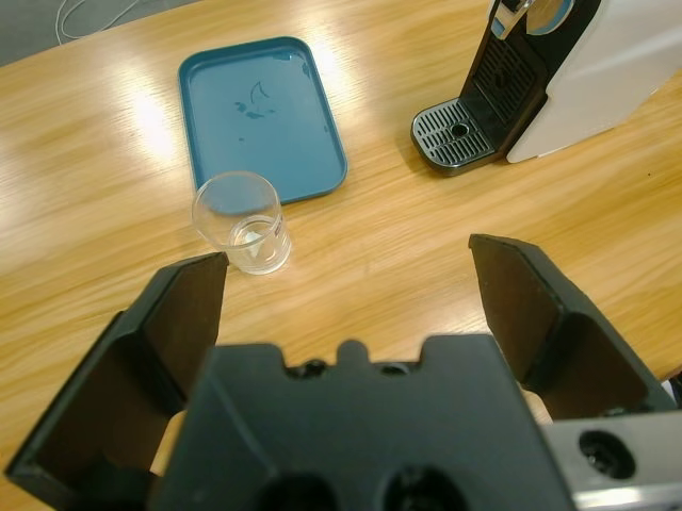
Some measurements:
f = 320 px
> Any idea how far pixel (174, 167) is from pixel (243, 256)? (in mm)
Best guess: 180 millimetres.
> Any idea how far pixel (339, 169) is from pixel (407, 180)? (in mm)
Best guess: 80 millimetres.
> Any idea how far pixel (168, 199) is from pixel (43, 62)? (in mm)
Best guess: 301 millimetres.
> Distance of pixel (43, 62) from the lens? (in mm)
Looks like 408 millimetres.
